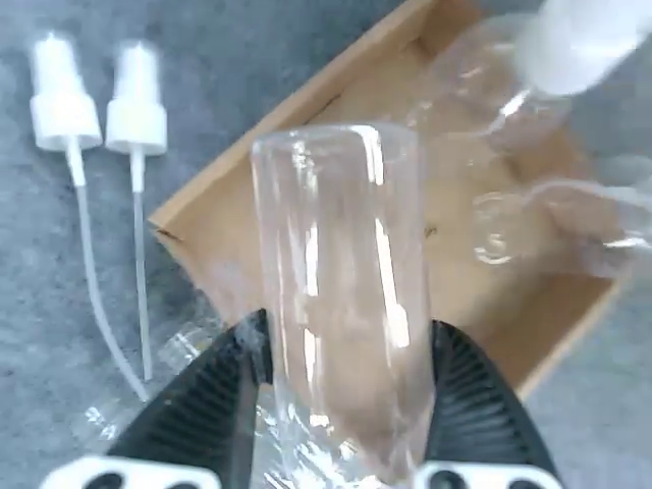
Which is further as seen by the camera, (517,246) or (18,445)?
(517,246)

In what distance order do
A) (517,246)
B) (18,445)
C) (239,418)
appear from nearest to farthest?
(239,418) < (18,445) < (517,246)

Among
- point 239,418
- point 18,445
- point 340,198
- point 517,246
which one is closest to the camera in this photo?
point 239,418

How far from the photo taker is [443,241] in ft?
0.744

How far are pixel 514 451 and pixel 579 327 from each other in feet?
0.450

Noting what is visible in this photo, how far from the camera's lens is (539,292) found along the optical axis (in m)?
0.228

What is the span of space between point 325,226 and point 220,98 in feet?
0.371

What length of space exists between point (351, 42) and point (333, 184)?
0.124 m

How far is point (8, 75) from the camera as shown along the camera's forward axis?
187 mm

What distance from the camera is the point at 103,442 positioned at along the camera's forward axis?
0.195 m

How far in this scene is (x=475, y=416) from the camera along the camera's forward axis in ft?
0.296

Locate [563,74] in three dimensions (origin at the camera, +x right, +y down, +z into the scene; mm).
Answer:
(53, -39, 107)

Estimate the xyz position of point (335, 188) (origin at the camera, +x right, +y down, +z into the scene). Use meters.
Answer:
(0.000, -0.015, 0.122)

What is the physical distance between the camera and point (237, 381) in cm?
10.0

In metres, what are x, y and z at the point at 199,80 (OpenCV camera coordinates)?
(-0.061, -0.072, 0.202)

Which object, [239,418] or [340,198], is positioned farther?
[340,198]

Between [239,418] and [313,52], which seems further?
[313,52]

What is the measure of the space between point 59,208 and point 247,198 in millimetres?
76

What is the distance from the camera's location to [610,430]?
0.819 ft

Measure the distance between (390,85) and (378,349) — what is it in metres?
0.143

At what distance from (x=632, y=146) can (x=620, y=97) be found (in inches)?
1.06

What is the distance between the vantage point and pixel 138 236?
198mm

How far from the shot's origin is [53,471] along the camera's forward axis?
0.191 m
